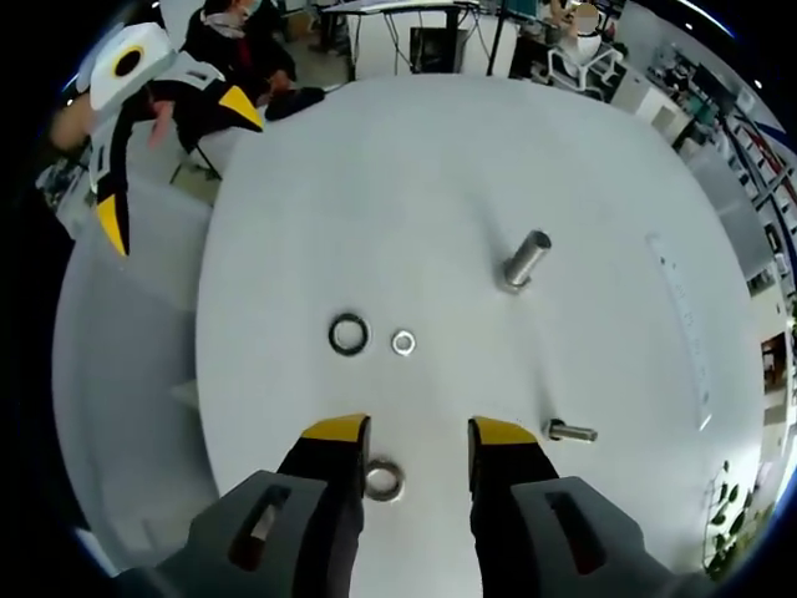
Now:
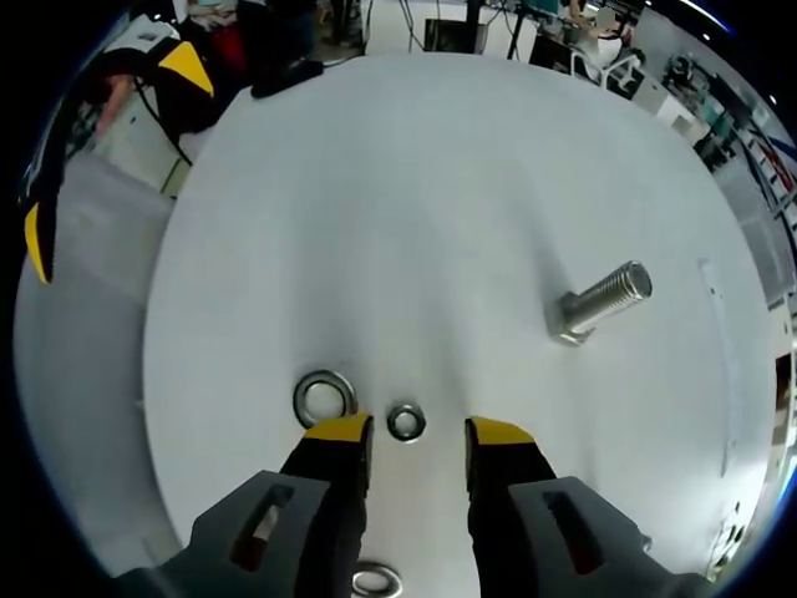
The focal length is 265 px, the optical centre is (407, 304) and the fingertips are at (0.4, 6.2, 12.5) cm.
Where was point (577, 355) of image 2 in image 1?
[518, 301]
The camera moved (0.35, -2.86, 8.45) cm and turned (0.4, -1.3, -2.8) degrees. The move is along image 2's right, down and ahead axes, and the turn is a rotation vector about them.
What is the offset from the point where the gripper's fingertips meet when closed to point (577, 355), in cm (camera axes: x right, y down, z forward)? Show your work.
Match in image 1: (518, 301)
Lens distortion: too large to triangulate
Depth by eye ≈ 13.1 cm
Right of the camera ≈ 9.9 cm
Down from the camera ≈ 3.0 cm
Offset = (right, down, depth) − fingertips = (9.9, 3.0, 13.1) − (0.4, 6.2, 12.5) = (9.5, -3.2, 0.6) cm
If I closed now, would that point be between the fingertips? no
